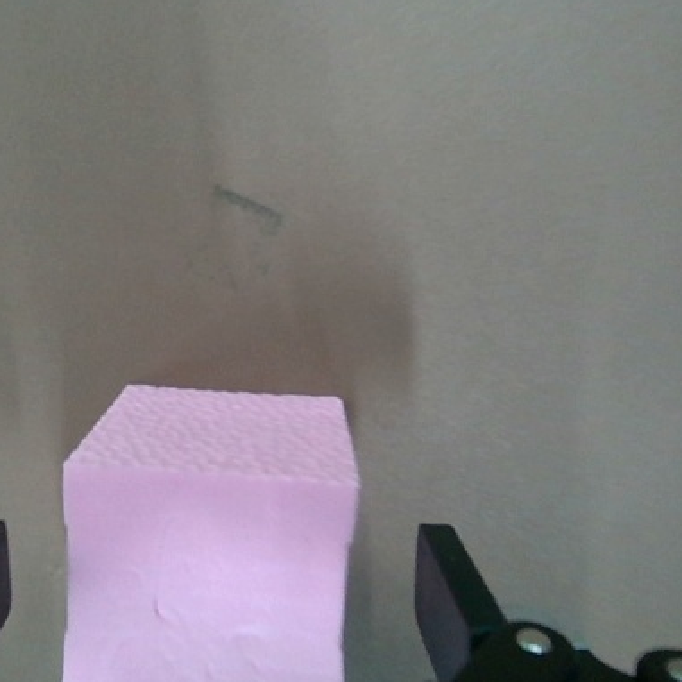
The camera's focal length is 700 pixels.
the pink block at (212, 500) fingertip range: 0.04 m.
